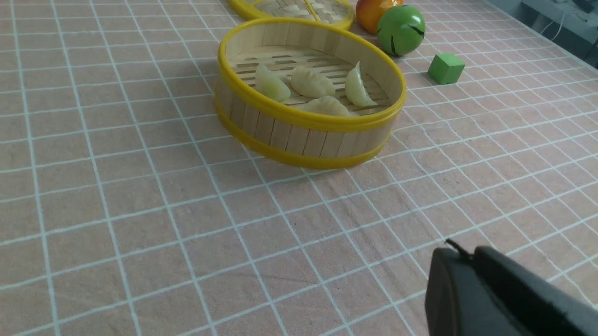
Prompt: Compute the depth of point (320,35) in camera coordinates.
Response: 0.557 m

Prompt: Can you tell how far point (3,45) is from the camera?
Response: 0.500 m

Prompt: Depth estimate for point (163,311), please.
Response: 0.314 m

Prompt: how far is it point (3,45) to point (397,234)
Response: 0.504 m

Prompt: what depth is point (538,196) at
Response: 0.536 m

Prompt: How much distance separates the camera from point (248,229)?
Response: 0.388 m

